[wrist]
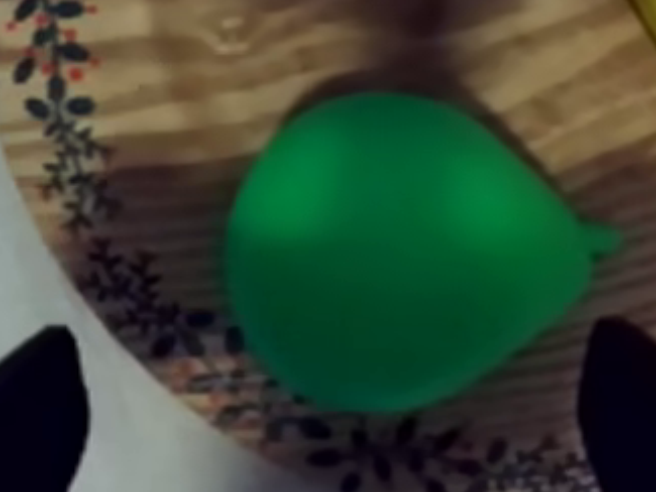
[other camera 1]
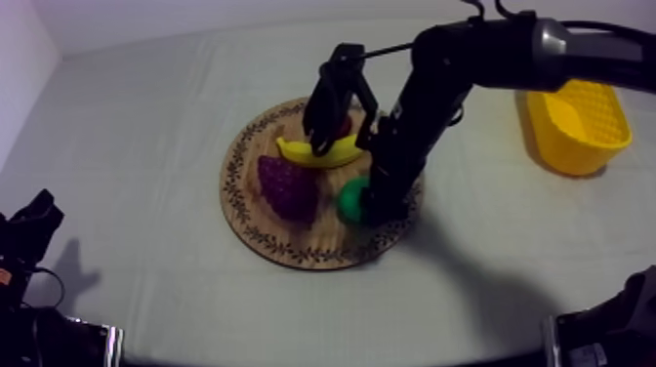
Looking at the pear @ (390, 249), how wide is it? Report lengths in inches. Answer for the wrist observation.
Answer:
roughly 2.5 inches
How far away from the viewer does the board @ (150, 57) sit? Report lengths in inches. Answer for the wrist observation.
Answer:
roughly 7.2 inches
